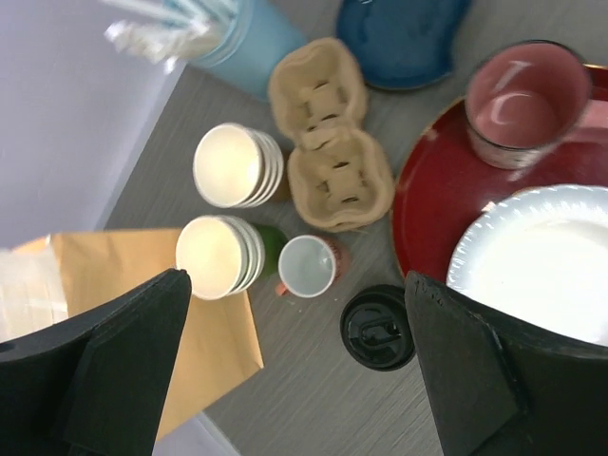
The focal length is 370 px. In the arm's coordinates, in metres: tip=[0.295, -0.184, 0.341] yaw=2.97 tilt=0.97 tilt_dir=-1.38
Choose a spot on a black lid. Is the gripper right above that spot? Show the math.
Black lid: at (374, 328)
Where the gripper would land: (421, 246)
Offset right in the picture ≈ -0.038 m
Offset up in the picture ≈ -0.085 m
Picture right, in the arm's axes = (cos(yaw), sin(yaw)) = (cos(2.97), sin(2.97)) = (-0.985, 0.171)
Picture up, in the arm's axes = (-sin(yaw), cos(yaw)) = (-0.171, -0.985)
Move = offset right × picture right + offset up × picture up = -0.038 × (-0.985, 0.171) + (-0.085) × (-0.171, -0.985) = (0.052, 0.077) m
Goal = tip + move = (0.295, -0.184) + (0.052, 0.077) = (0.347, -0.107) m
Distance to move = √(0.052² + 0.077²) = 0.093 m
Lined up (within 0.02 m)? 0.093 ≥ 0.02, so no
